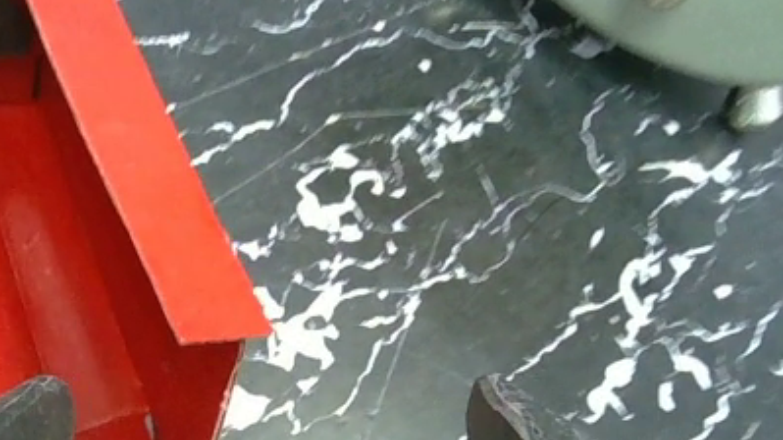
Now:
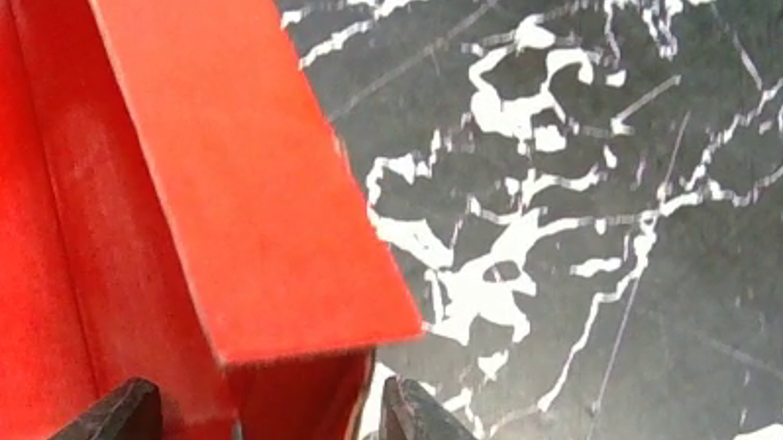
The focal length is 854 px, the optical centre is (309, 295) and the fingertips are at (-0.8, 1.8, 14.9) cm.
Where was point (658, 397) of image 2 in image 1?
[416, 408]
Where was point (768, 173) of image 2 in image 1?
[495, 262]
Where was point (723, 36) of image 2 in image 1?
[471, 166]
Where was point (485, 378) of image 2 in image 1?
[302, 393]
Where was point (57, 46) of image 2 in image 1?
[5, 152]
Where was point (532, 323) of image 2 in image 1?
[335, 357]
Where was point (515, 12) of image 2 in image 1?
[330, 142]
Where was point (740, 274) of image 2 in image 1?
[474, 329]
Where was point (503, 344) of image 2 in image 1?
[315, 371]
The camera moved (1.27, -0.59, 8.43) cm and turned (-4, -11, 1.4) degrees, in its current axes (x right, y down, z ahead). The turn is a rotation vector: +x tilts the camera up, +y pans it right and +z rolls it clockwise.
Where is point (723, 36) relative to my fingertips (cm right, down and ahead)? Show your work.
In image 1: (471, 166)
Lens distortion: small
With the camera's turn undone = (471, 166) rotated by (4, 11, -1.4) degrees = (649, 88)
Parallax in x = 649 - 723 = -74 px
Pixels from centre = 649 - 309 = 340 px
Depth = (focal length × move right - pixels from centre × move ahead) / parallax = (854 × 1.27 - 340 × 8.43) / (-74) = (1084.58 - 2866.2) / (-74) = -1781.62 / (-74) = 24.1 cm
Right of the camera = (x - centre x) × depth / focal length = (723 - 309) × 24.1 / 854 = 11.7 cm
Down from the camera = (y - centre y) × depth / focal length = (36 - 295) × 24.1 / 854 = -7.3 cm
Offset = (right, down, depth) - fingertips = (11.7, -7.3, 24.1) - (-0.8, 1.8, 14.9) = (12.5, -9.1, 9.2) cm
Between the fingers? no
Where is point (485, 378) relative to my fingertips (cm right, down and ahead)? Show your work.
In image 1: (302, 393)
Lens distortion: small
With the camera's turn undone = (302, 393) rotated by (4, 11, -1.4) degrees = (469, 332)
Parallax in y = 332 - 378 = -46 px
Pixels from centre = 332 - 295 = 37 px
Depth = (focal length × move down - pixels from centre × move ahead) / parallax = (854 × (-0.59) - 37 × 8.43) / (-46) = (-503.86 - 311.91) / (-46) = -815.77 / (-46) = 17.7 cm
Right of the camera = (x - centre x) × depth / focal length = (485 - 309) × 17.7 / 854 = 3.6 cm
Down from the camera = (y - centre y) × depth / focal length = (378 - 295) × 17.7 / 854 = 1.7 cm
Offset = (right, down, depth) - fingertips = (3.6, 1.7, 17.7) - (-0.8, 1.8, 14.9) = (4.4, -0.1, 2.8) cm
Between the fingers? no
